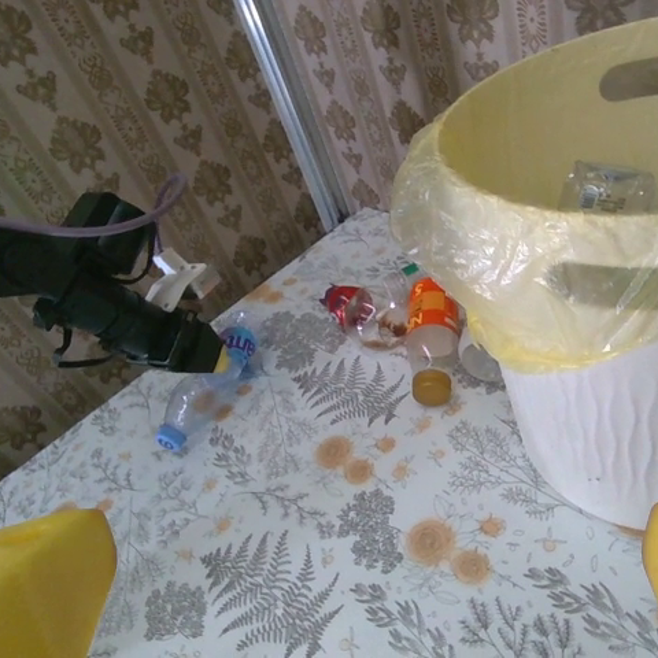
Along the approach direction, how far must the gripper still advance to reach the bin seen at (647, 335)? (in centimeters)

16.3

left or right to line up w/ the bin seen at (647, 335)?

right

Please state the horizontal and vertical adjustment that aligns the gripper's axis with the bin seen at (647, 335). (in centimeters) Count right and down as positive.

(13.4, 4.1)

